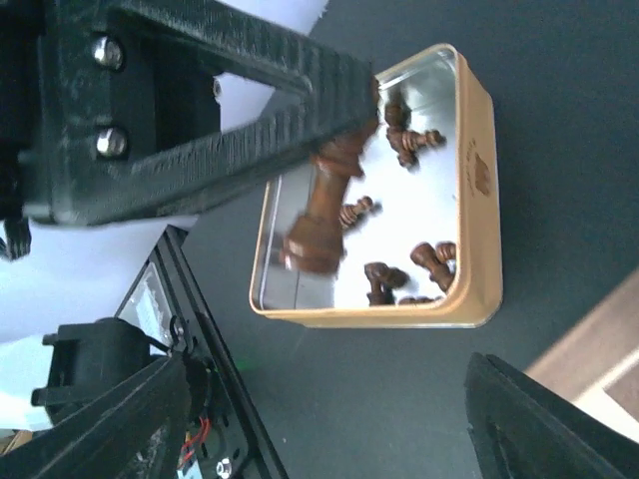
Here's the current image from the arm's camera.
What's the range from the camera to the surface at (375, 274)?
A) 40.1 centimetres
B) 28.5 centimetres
B)
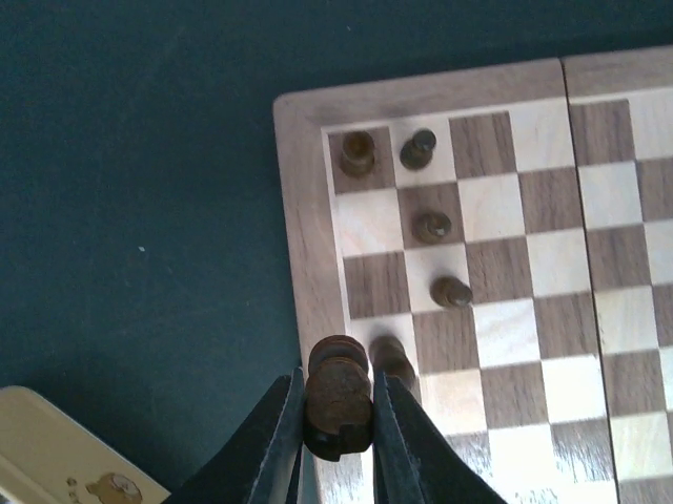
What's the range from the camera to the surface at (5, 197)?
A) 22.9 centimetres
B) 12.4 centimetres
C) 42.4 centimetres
A)
